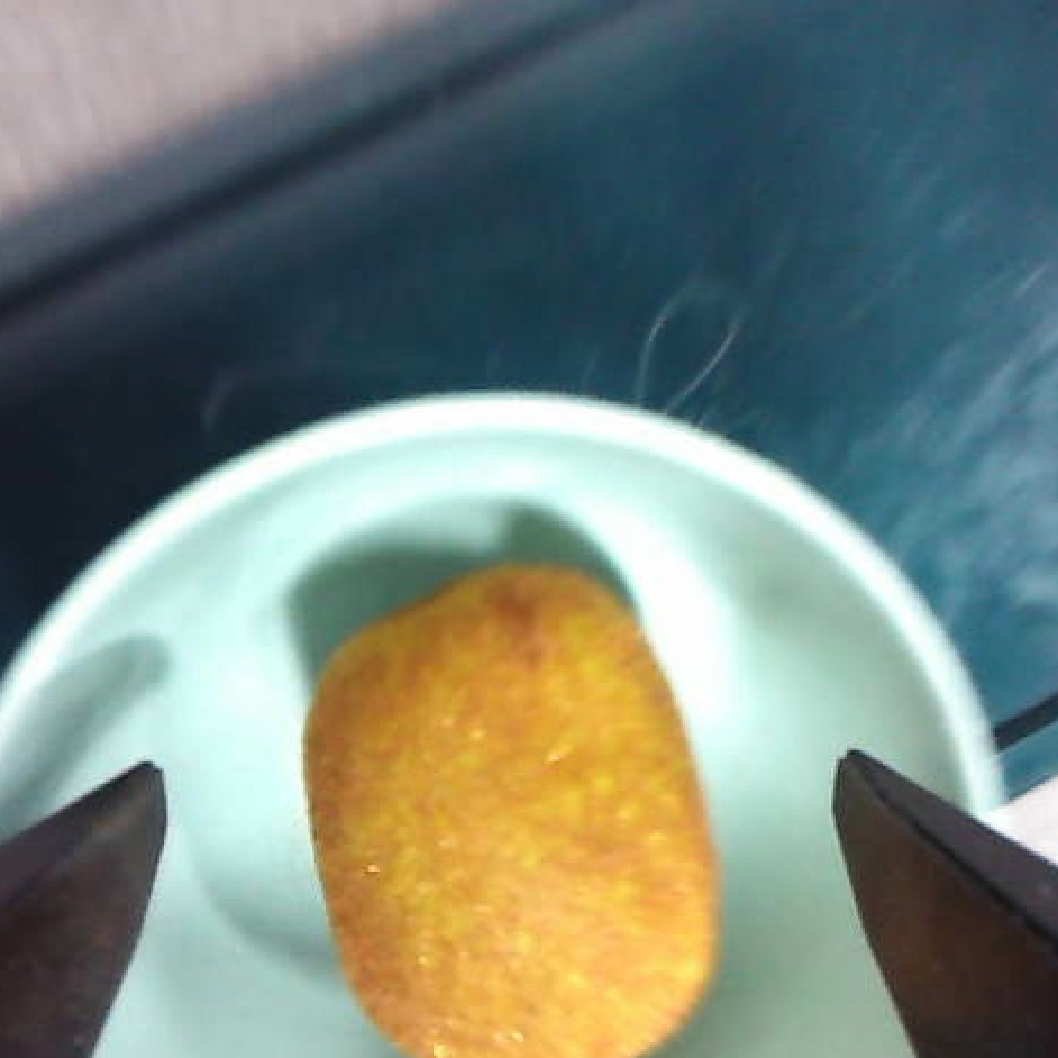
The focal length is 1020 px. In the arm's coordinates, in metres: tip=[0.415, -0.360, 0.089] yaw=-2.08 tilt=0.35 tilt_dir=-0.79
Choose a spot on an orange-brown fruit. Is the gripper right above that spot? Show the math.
Orange-brown fruit: pixel (515, 843)
Spot straight below the gripper: (506, 771)
Offset right in the picture: about 0.001 m
Offset up in the picture: about -0.008 m
Picture right, in the arm's axes = (cos(yaw), sin(yaw)) = (cos(-2.08), sin(-2.08)) = (-0.487, -0.873)
Picture up, in the arm's axes = (-sin(yaw), cos(yaw)) = (0.873, -0.487)
Move = offset right * picture right + offset up * picture up = 0.001 * (-0.487, -0.873) + (-0.008) * (0.873, -0.487) = (-0.007, 0.003) m
Goal = tip + move = (0.415, -0.360) + (-0.007, 0.003) = (0.408, -0.357) m
Length of the move = sqrt((-0.007)^2 + 0.003^2) = 0.008 m
Lined up (within 0.02 m)? 0.008 < 0.02, so yes
